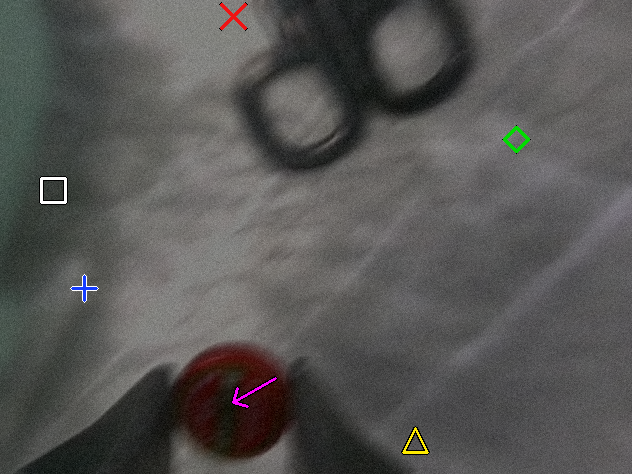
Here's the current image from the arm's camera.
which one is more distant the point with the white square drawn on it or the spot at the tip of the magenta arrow the point with the white square drawn on it
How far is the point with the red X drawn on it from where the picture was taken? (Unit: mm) about 183 mm
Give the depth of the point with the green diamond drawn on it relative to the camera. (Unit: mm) about 188 mm
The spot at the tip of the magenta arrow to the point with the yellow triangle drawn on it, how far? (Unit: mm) about 85 mm
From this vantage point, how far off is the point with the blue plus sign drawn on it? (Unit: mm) about 194 mm
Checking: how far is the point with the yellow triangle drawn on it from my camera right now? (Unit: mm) about 201 mm
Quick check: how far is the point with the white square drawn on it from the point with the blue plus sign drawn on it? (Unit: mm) about 30 mm
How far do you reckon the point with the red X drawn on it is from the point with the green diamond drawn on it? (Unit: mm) about 82 mm
